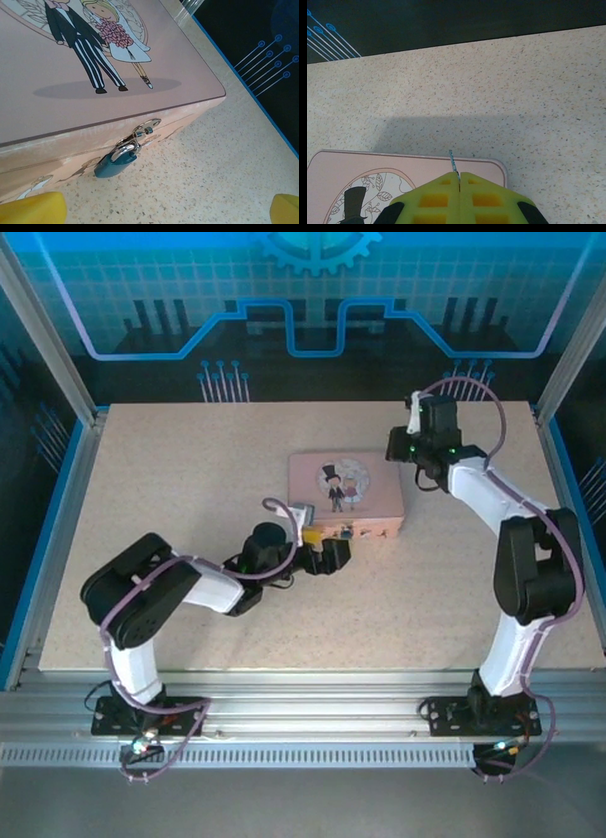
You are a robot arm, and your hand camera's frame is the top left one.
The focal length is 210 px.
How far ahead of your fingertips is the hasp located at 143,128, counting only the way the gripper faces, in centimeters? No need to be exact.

Roughly 5 cm

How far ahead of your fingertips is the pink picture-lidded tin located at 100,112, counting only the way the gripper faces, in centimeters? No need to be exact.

Roughly 2 cm

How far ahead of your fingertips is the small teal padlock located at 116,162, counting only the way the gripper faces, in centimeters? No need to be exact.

Roughly 5 cm

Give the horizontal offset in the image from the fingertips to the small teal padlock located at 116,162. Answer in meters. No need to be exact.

Left by 0.04 m

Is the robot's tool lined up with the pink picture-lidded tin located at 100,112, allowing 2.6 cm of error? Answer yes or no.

No

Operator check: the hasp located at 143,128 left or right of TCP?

Left

